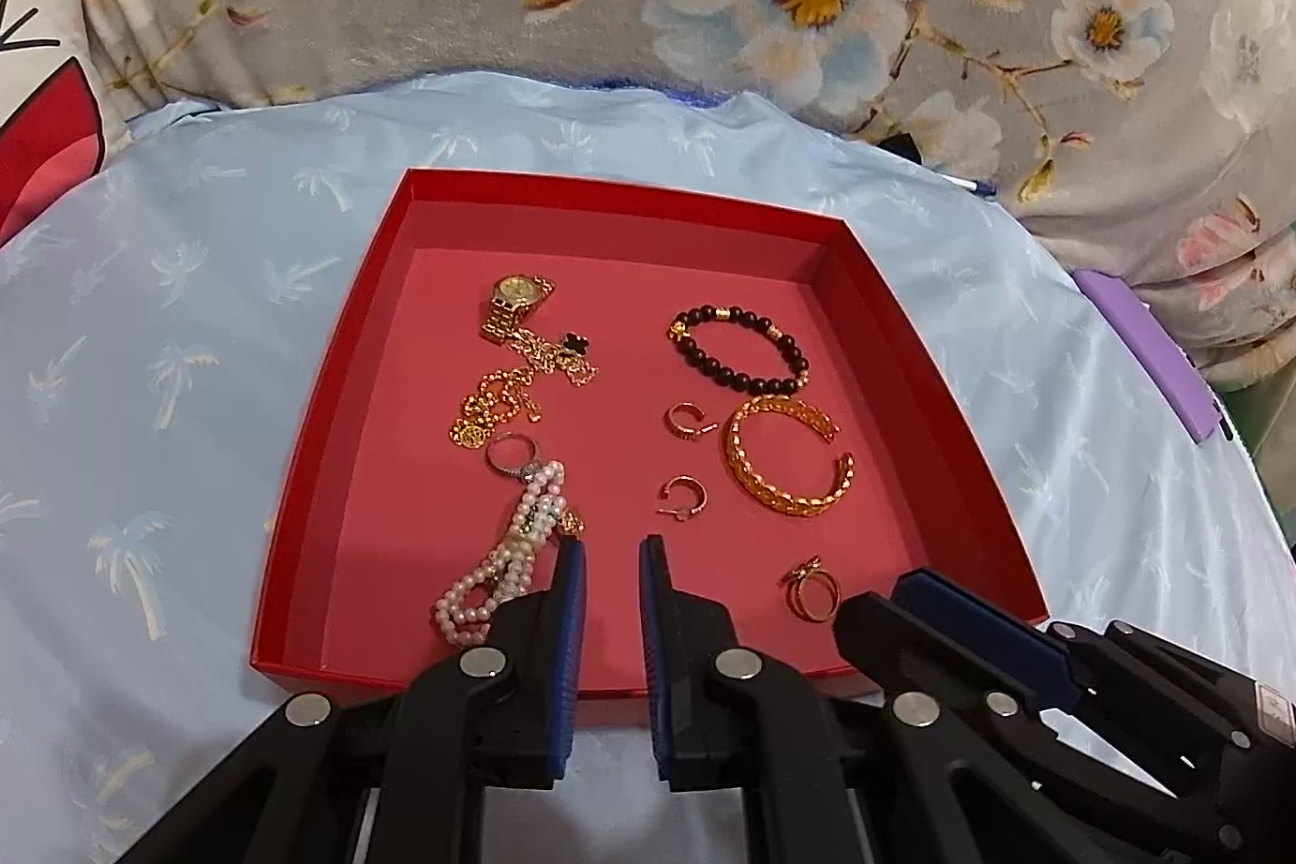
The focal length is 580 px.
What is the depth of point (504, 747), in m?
0.067
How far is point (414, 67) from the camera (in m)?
0.400
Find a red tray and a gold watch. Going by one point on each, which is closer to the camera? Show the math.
Red tray: pixel (389, 513), depth ≈ 19.1 cm
Gold watch: pixel (514, 293), depth ≈ 25.6 cm
Comparison: 19.1 < 25.6
Answer: red tray
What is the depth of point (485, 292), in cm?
27.8
